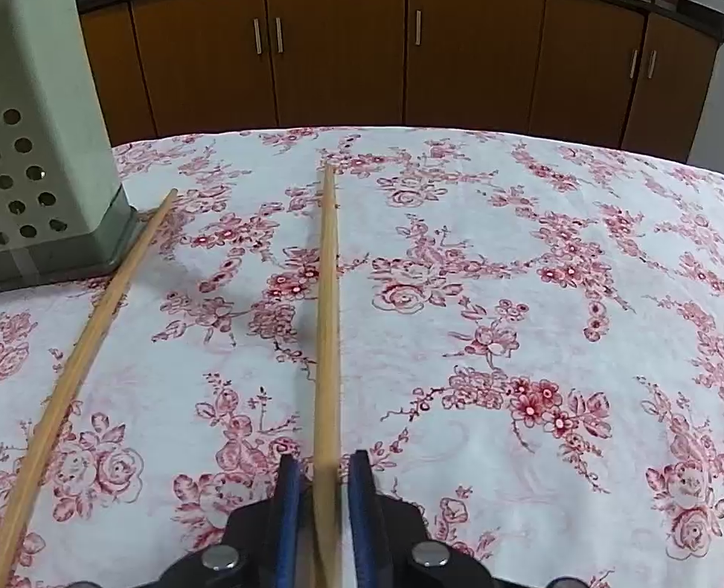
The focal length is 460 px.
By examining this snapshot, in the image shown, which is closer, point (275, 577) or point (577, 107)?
point (275, 577)

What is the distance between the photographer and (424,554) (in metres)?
0.07

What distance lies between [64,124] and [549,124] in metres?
1.50

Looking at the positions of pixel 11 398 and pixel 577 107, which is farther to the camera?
pixel 577 107

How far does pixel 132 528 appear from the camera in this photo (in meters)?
0.11

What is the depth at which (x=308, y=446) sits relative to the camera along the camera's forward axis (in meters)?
0.13

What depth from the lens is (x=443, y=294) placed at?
7.33 inches

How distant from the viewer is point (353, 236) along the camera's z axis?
21.5 centimetres

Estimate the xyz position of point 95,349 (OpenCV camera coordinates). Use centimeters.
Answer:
(-10.5, 1.9, 15.8)

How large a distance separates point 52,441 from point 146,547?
0.06 metres

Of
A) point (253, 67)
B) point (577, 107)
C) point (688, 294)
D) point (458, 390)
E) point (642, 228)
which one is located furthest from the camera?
point (577, 107)

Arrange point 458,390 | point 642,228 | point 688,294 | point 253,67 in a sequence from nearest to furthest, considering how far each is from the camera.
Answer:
point 458,390, point 688,294, point 642,228, point 253,67

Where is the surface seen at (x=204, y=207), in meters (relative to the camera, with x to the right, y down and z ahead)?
(-0.084, -0.049, 0.235)

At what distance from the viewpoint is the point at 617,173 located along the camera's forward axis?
0.30 m

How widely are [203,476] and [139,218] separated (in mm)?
162

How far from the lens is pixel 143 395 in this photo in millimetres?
144

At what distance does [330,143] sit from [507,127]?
1.26 m

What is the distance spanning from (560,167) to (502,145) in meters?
0.04

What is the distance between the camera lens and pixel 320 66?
47.03 inches

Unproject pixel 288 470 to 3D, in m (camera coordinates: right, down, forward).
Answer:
(-0.018, 0.043, 0.104)

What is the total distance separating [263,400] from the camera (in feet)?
0.47

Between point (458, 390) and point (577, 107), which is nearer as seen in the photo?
point (458, 390)
